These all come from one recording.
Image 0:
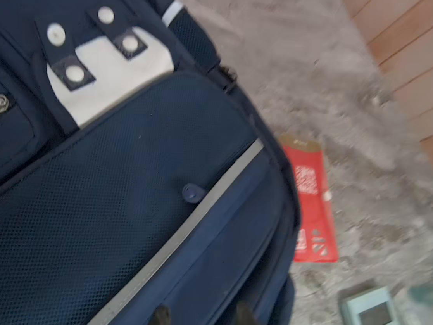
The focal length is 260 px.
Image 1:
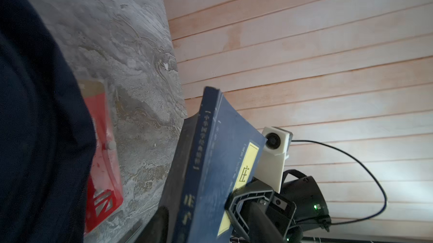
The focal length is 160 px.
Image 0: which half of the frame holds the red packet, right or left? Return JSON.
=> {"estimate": "right"}
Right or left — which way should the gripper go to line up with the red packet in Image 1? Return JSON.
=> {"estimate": "left"}
